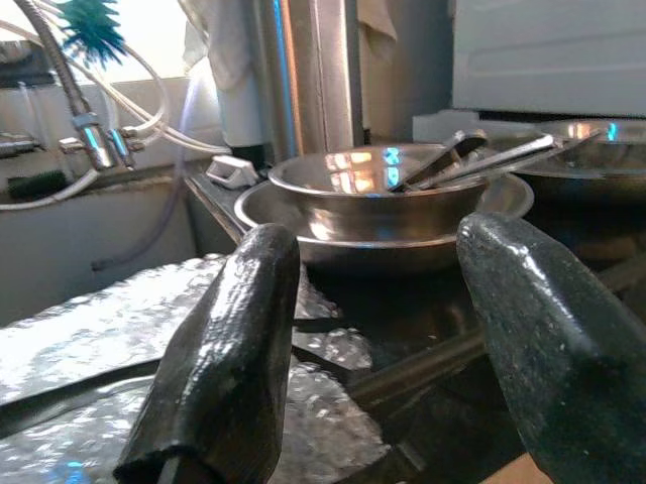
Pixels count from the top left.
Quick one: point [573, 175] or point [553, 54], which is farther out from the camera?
I'd go with point [553, 54].
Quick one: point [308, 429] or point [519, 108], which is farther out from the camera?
I'd go with point [519, 108].
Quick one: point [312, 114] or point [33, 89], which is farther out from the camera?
I'd go with point [33, 89].
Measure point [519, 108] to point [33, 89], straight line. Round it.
~62 cm
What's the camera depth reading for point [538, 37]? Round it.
Maybe 47 cm.
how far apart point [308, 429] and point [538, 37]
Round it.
52 cm or so.
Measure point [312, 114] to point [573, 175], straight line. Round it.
Roughly 25 cm.
